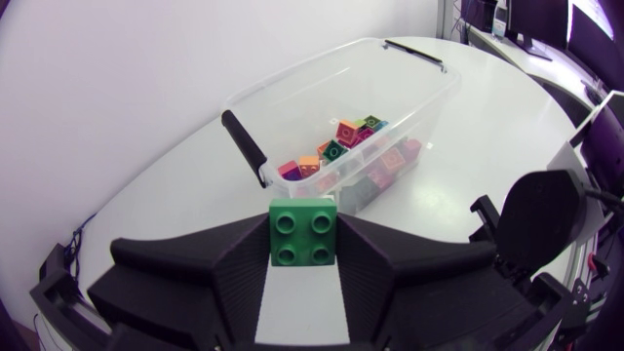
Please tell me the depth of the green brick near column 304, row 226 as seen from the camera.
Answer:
3.7 inches
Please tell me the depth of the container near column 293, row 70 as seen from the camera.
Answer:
11.7 inches
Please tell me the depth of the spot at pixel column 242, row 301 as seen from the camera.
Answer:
2.2 inches
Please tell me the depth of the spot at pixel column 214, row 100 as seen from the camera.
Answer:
21.9 inches
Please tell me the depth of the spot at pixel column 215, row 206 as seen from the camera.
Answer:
15.0 inches
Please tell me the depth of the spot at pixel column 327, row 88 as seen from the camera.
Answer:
13.4 inches
